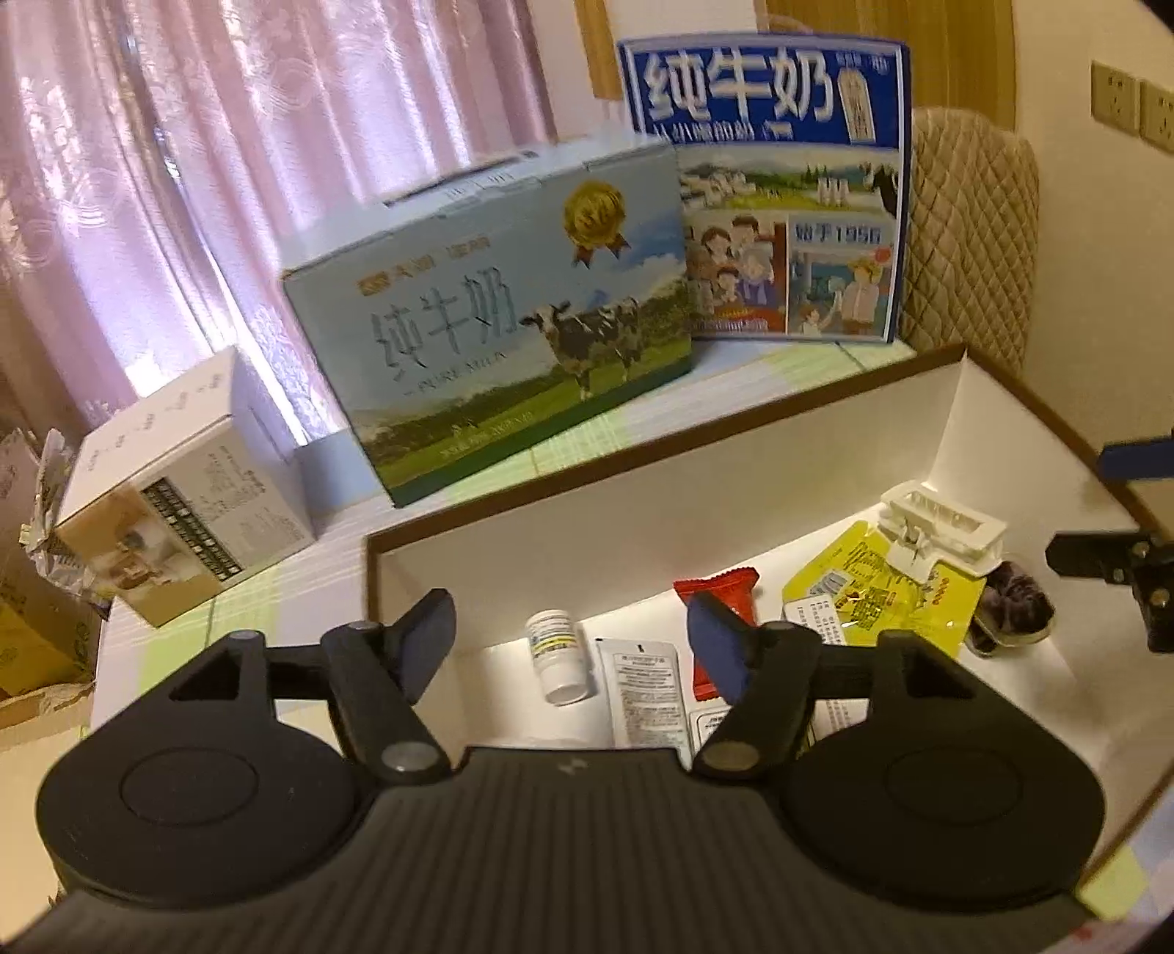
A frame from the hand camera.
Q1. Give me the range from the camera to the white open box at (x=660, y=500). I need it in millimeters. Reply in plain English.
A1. The estimated depth of the white open box at (x=660, y=500) from the camera is 262 mm.

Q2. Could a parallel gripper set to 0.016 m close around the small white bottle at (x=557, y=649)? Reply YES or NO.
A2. NO.

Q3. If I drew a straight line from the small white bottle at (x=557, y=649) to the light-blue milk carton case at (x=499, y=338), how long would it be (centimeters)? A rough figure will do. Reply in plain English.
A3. In the real scene, the small white bottle at (x=557, y=649) and the light-blue milk carton case at (x=499, y=338) are separated by 20 cm, point to point.

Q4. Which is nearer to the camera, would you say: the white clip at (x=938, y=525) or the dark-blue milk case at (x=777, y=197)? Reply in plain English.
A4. In this photo, of the white clip at (x=938, y=525) and the dark-blue milk case at (x=777, y=197), the one closer to the camera is the white clip.

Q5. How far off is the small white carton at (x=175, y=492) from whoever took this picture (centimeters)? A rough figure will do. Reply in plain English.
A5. From the lens, the small white carton at (x=175, y=492) is about 31 cm away.

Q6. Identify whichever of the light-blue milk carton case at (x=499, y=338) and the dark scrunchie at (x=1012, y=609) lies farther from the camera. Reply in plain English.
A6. Comparing how far the light-blue milk carton case at (x=499, y=338) and the dark scrunchie at (x=1012, y=609) are from the camera, the farther is the light-blue milk carton case.

